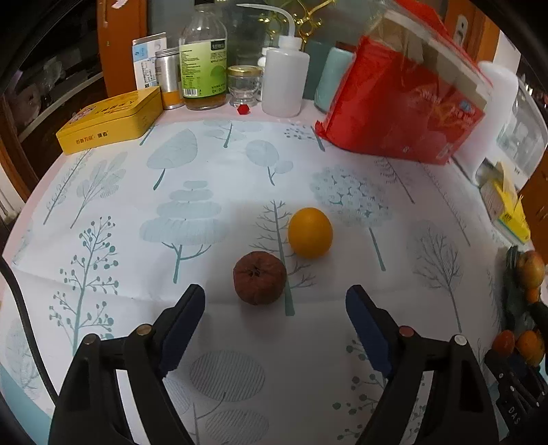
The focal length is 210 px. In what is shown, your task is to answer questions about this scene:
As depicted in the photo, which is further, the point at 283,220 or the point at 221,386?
the point at 283,220

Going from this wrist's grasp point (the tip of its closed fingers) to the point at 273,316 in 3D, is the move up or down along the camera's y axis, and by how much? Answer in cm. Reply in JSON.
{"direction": "down", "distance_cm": 1.9}

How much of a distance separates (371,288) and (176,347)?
135mm

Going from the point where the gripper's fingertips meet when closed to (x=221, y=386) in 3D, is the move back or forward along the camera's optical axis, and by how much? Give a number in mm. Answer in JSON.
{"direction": "back", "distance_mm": 33}

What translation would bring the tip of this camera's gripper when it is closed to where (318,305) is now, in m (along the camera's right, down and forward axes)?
(0.031, 0.014, 0.003)

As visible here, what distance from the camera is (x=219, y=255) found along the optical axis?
0.15 meters

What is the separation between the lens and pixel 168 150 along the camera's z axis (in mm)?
213

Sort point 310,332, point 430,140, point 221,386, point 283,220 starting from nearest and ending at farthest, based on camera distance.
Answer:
point 221,386 → point 310,332 → point 283,220 → point 430,140

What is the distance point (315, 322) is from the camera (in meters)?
0.13

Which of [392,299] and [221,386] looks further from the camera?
[392,299]

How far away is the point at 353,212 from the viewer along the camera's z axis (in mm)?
186

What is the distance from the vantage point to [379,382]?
103 mm

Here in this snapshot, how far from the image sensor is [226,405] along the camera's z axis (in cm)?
9.0

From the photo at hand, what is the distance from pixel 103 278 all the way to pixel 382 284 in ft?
0.72

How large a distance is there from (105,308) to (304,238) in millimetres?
154

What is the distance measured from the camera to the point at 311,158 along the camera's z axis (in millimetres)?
226

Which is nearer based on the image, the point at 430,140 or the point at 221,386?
the point at 221,386

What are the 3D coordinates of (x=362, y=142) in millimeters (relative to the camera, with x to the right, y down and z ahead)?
(112, -112, 231)

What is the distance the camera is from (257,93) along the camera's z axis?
0.29 meters

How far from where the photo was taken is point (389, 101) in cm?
17.0

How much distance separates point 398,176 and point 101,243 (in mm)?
338

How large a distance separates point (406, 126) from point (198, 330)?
0.999 feet

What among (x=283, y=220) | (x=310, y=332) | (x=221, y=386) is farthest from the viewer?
(x=283, y=220)

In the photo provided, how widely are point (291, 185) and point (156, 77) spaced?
304mm

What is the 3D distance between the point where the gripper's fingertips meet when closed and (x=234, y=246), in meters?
0.04

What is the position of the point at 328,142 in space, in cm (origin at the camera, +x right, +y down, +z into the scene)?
(7.4, -11.8, 25.4)

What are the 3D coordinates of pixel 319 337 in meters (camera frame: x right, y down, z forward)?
(0.030, 0.067, 0.121)
